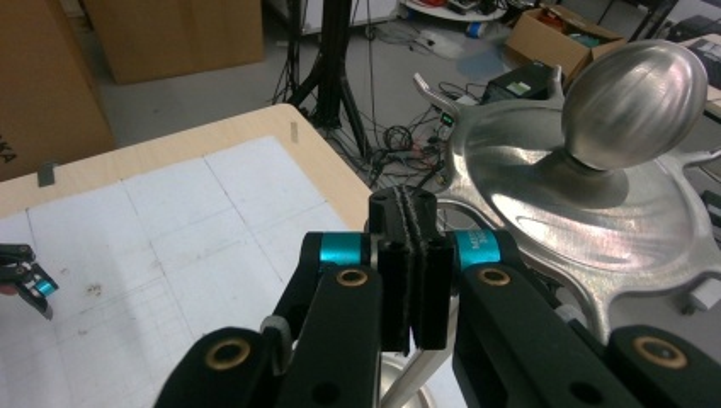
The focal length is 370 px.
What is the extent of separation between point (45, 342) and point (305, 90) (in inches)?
50.02

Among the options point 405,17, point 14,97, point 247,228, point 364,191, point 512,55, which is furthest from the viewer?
point 405,17

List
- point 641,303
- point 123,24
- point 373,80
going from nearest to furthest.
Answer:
point 641,303 < point 123,24 < point 373,80

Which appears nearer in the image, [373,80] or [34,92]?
[34,92]

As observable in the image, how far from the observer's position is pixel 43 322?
1.411ft

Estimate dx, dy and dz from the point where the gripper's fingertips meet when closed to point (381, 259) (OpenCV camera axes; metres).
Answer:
(-0.004, 0.006, -0.031)

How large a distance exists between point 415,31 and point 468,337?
108.57 inches

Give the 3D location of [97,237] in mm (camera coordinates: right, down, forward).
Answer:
(-366, 47, 510)

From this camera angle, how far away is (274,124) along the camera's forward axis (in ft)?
2.423

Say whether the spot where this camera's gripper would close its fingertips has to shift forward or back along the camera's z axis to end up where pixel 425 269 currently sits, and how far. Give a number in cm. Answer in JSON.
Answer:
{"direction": "back", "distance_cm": 3.2}

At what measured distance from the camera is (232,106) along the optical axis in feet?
5.677

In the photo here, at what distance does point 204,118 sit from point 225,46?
18.24 inches

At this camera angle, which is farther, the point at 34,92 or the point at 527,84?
the point at 527,84

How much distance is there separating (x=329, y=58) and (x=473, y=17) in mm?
1546

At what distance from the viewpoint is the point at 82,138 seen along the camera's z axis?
1313 mm

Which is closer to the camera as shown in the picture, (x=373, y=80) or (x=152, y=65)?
(x=152, y=65)

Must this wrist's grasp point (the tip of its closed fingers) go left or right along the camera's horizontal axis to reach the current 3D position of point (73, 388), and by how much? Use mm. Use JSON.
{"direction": "left", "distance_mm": 315}

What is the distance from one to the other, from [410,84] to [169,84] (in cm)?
125.1

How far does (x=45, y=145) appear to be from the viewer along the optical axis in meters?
1.250

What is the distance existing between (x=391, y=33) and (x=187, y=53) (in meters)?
1.325

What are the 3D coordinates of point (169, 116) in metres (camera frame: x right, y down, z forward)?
(-0.845, -0.383, 1.620)

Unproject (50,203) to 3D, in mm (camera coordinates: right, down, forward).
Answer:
(-453, 0, 535)

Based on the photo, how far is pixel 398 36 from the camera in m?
2.451

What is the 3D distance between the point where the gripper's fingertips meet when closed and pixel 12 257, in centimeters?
39.3

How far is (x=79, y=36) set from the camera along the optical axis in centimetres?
191.6

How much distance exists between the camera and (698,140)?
2099mm

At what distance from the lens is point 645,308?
1.330 m
